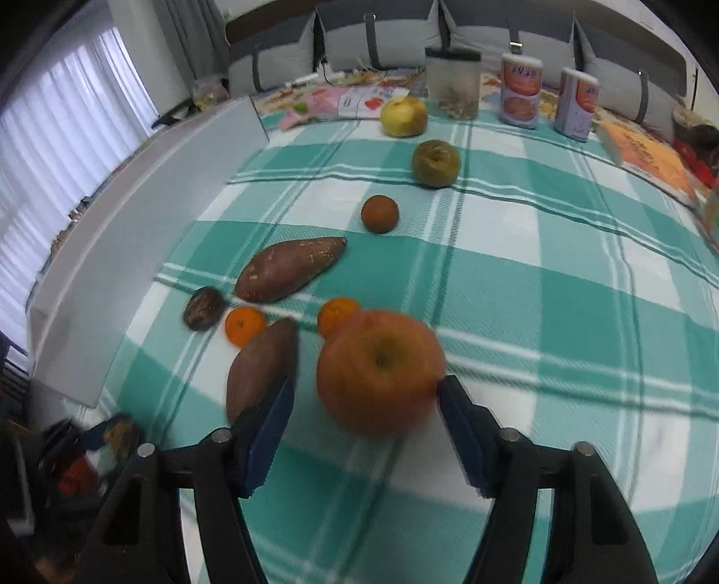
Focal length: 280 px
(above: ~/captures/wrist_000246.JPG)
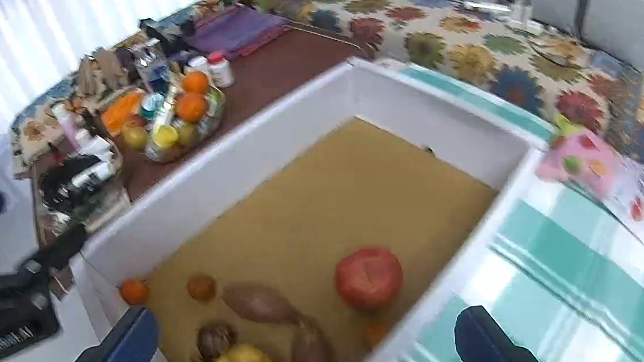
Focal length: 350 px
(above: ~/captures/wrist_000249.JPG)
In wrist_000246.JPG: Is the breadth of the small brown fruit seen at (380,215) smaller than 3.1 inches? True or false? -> true
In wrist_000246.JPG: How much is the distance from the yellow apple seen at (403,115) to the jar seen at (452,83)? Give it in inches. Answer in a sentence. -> In the real scene, the yellow apple seen at (403,115) and the jar seen at (452,83) are separated by 4.7 inches, point to point.
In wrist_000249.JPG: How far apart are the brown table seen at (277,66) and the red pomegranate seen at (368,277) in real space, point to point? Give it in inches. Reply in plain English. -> Straight-line distance, the brown table seen at (277,66) to the red pomegranate seen at (368,277): 28.6 inches.
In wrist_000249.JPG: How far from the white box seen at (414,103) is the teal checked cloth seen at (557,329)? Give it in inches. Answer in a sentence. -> The teal checked cloth seen at (557,329) and the white box seen at (414,103) are 13.6 inches apart.
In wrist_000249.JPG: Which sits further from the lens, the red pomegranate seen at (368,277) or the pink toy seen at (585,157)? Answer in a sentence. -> Of the pink toy seen at (585,157) and the red pomegranate seen at (368,277), the camera is farther from the pink toy.
